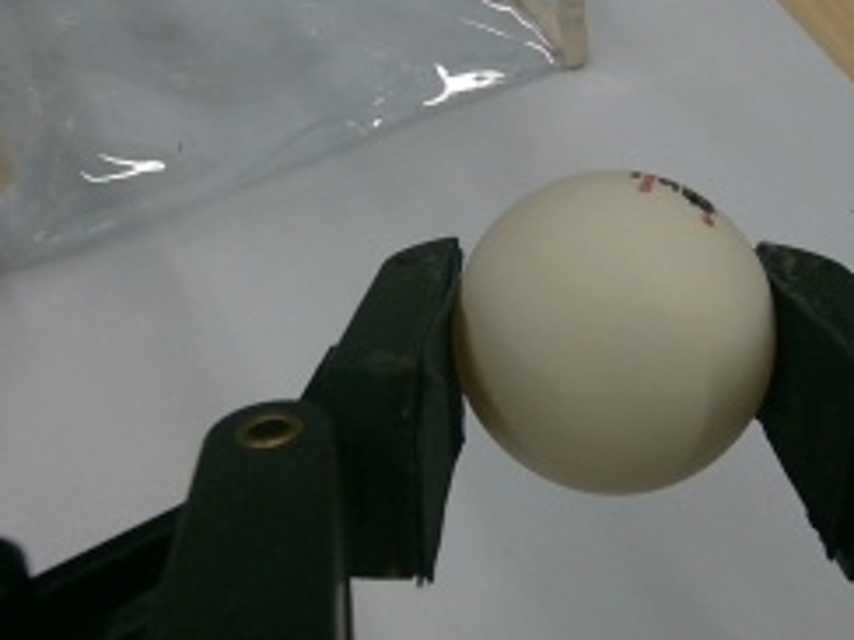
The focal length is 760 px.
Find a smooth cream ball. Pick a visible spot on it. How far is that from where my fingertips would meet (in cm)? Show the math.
Where the fingertips would meet: pixel (605, 302), depth ≈ 11.2 cm
Smooth cream ball: pixel (614, 299), depth ≈ 7.8 cm
Forward = object depth - fingertip depth = 7.8 - 11.2 = -3.4 cm
Right of the fingertips ≈ -0.2 cm
Down from the fingertips ≈ -0.2 cm
Total distance = sqrt(forward^2 + right^2 + down^2) = sqrt((-3.4)^2 + (-0.2)^2 + (-0.2)^2) = 3.4 cm
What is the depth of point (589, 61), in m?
0.317
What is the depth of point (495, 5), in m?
0.325
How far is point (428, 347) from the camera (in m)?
0.075
